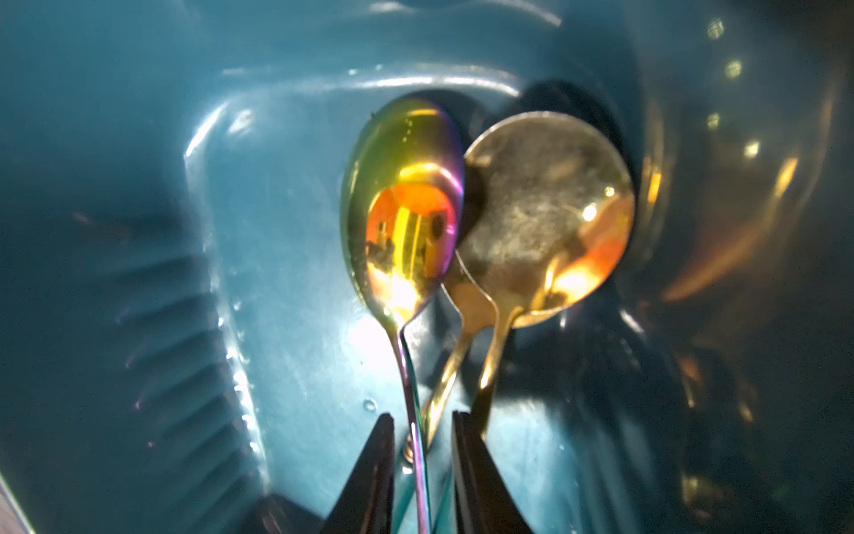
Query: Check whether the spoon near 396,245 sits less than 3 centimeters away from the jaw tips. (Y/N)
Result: N
